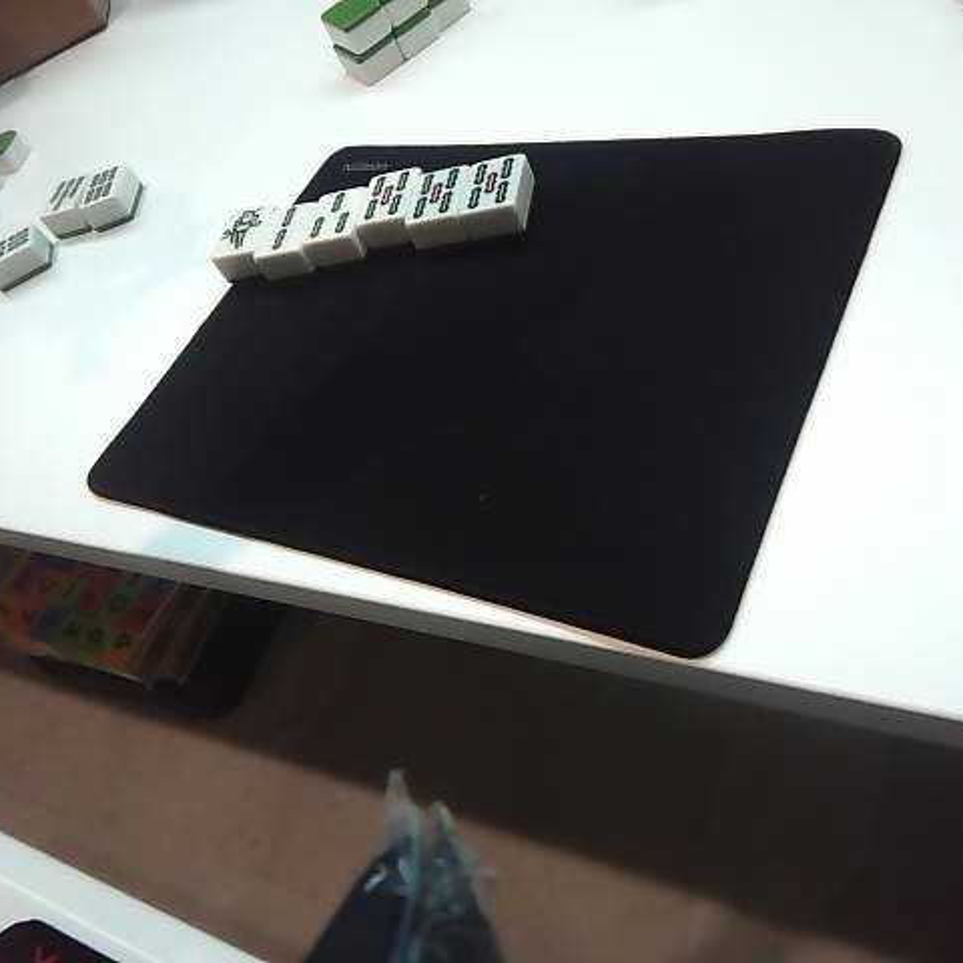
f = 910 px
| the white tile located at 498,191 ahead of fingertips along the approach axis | 425 millimeters. |
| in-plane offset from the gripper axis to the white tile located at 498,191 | Left by 5 millimeters / down by 40 millimeters. |
